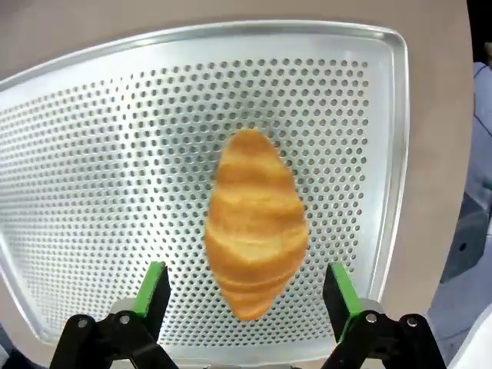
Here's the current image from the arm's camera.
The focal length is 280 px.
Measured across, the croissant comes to 6.7 cm.
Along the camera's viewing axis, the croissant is 15.9 cm out.
